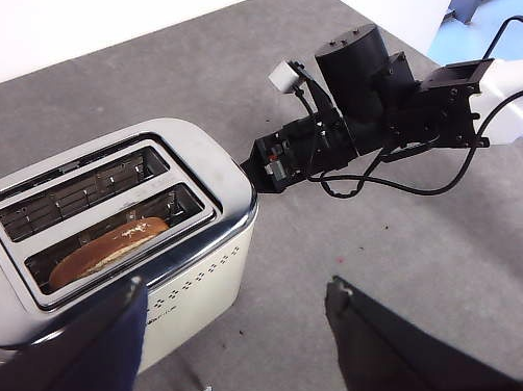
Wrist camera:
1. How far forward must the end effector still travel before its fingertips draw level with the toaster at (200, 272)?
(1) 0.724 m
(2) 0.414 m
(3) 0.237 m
(3) 0.237 m
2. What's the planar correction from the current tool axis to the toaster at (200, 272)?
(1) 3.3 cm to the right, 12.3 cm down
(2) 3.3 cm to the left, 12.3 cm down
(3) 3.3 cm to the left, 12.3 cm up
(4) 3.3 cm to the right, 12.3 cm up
(2) 3.3 cm to the left, 12.3 cm down
